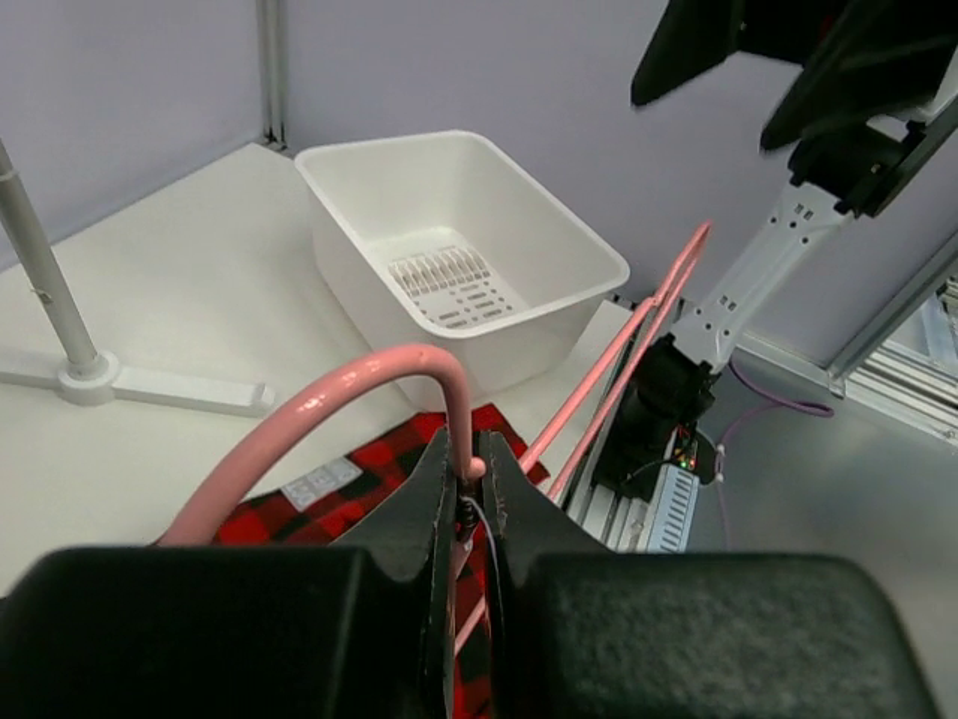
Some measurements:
- Tell me the distance from the camera to the small white label. No need to be exact. Don't use digits.
- fifty-nine centimetres
- How wide is the white container from the gripper's point of view? No need to be exact. Don't use digits.
- thirty-nine centimetres
